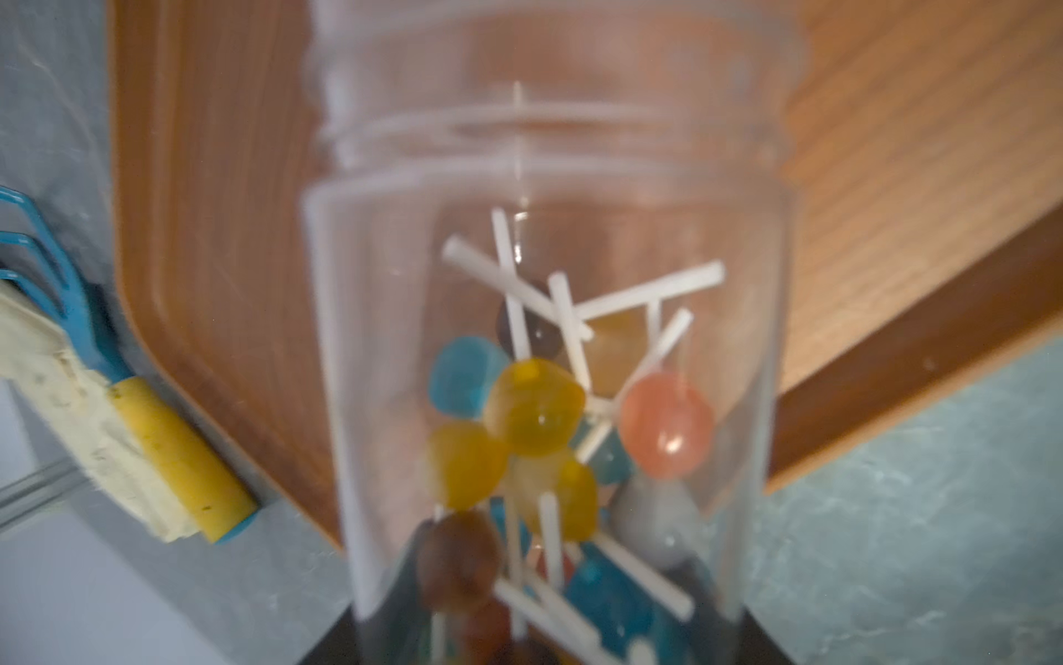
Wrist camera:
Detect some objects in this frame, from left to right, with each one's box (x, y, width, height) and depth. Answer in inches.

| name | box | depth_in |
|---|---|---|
| blue yellow garden fork | [0, 186, 257, 356] | 9.0 |
| brown wooden tray | [109, 0, 954, 542] | 2.6 |

